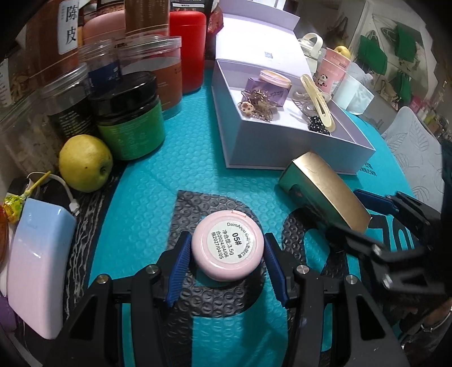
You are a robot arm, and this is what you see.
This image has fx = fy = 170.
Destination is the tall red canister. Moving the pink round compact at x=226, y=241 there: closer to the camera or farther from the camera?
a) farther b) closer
a) farther
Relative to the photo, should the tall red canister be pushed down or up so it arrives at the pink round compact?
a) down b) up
a) down
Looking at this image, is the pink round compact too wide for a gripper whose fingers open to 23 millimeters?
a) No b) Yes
b) Yes
